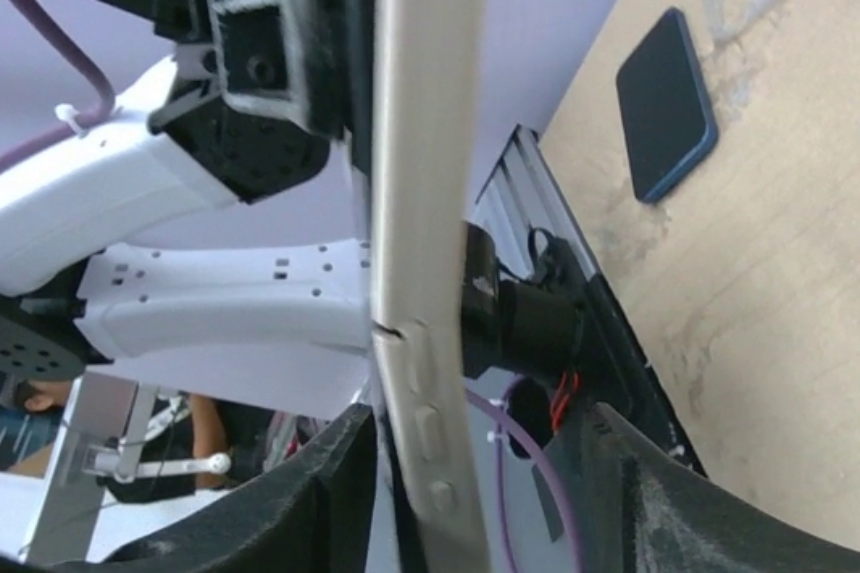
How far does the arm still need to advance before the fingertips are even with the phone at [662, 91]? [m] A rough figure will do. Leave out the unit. 0.36
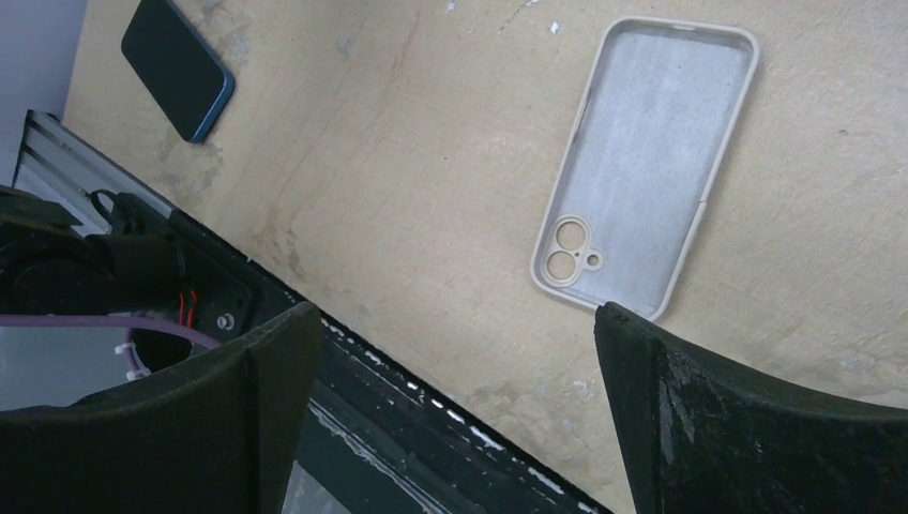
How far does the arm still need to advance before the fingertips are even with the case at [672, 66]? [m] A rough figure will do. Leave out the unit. 0.15
